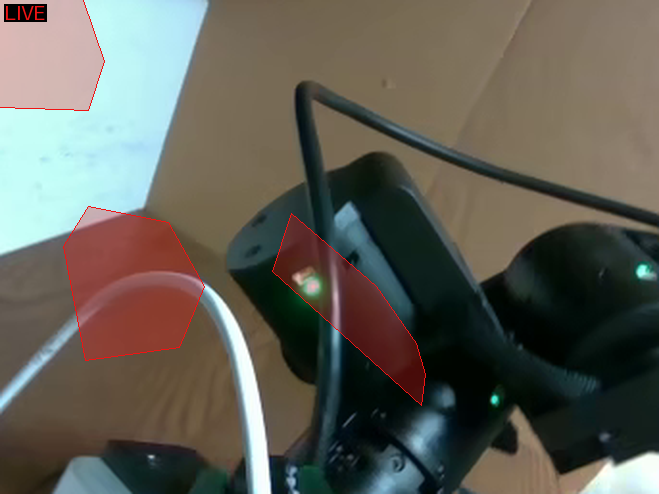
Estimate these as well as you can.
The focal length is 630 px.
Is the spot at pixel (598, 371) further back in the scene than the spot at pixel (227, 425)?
no
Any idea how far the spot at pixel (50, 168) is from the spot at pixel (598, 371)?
73.6 centimetres
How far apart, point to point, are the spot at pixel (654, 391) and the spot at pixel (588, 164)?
68.0 centimetres
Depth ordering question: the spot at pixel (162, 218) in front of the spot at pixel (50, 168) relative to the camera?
no
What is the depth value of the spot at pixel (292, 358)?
21.7 centimetres
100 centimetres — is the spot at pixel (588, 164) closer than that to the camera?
yes
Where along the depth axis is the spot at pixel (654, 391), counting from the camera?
20.0 centimetres
